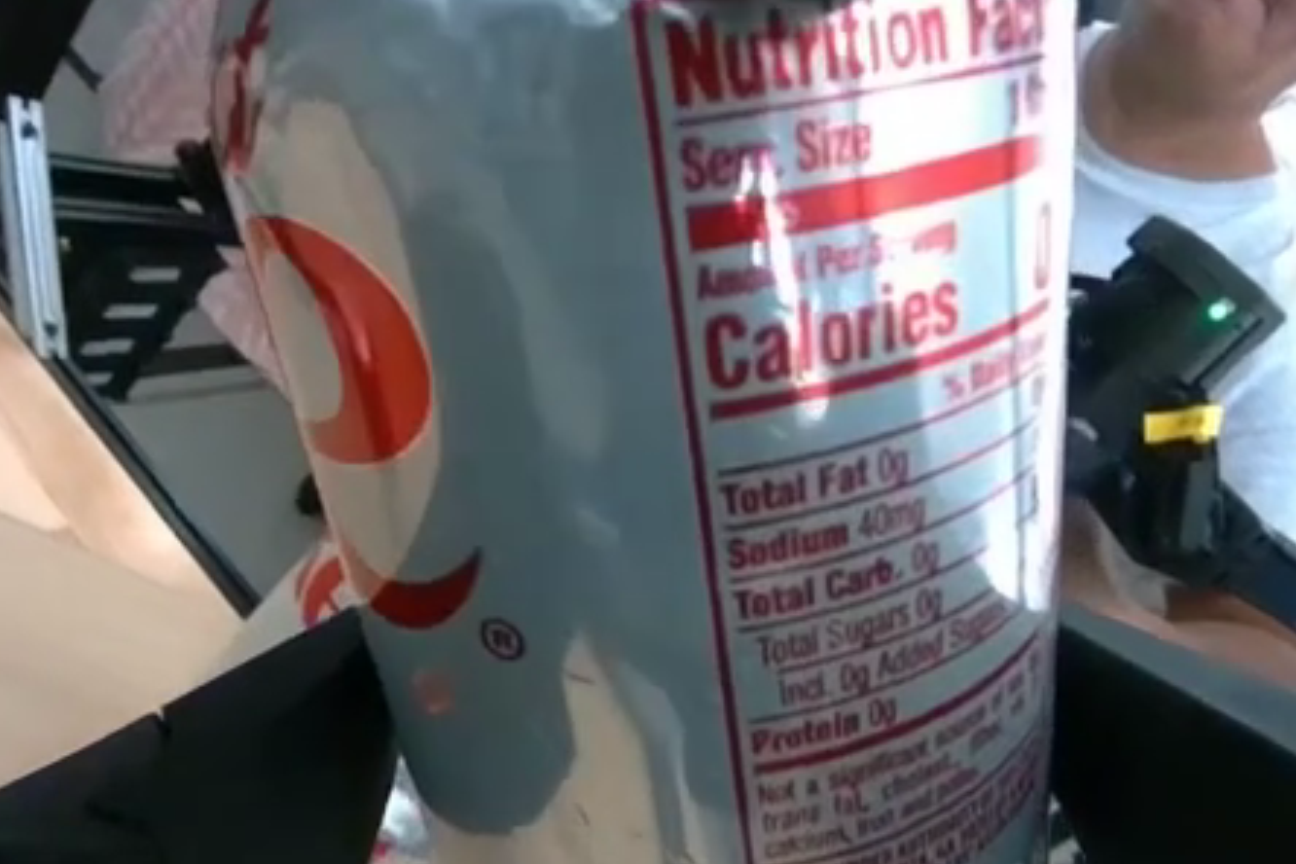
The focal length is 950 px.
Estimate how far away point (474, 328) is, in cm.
6.5
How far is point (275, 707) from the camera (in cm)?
7.6
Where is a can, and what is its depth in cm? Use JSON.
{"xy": [655, 211], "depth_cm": 6.1}
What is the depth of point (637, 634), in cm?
7.1
